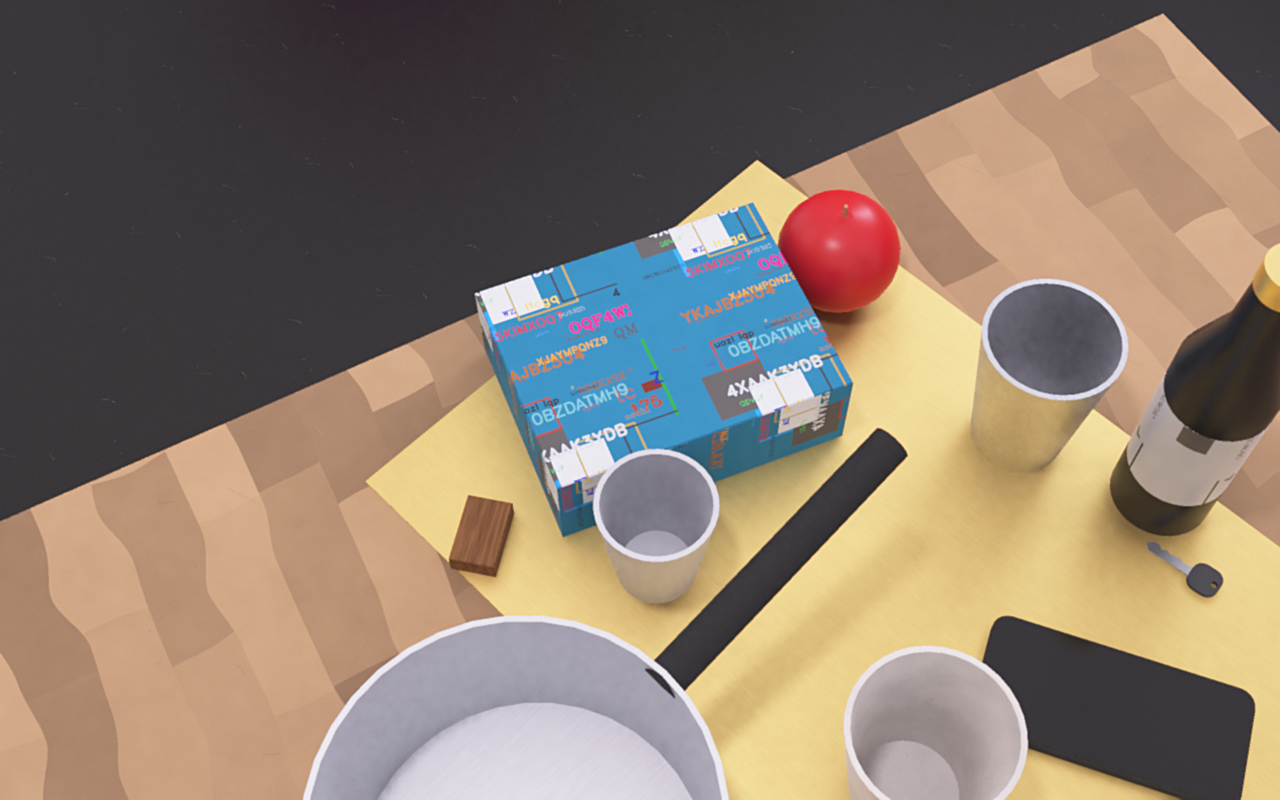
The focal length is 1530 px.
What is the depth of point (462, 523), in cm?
90.4
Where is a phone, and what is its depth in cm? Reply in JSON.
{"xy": [1124, 712], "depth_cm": 84.7}
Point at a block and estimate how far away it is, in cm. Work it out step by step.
Position in the image: (481, 536)
Endpoints: (471, 572), (492, 499)
Size in the image = √((492 - 471)² + (572 - 499)²) = 76 px
True size ≈ 4.6 cm
Distance = focal length · true size / size in the image = 1530 · 4.6 / 76 = 92.6 cm
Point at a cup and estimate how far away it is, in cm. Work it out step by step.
Position in the image: (656, 521)
Endpoints: (624, 588), (676, 452)
Size in the image = √((676 - 624)² + (588 - 452)²) = 146 px
True size ≈ 8.5 cm
Distance = focal length · true size / size in the image = 1530 · 8.5 / 146 = 89.1 cm
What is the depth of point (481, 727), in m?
0.851
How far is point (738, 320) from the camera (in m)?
0.916
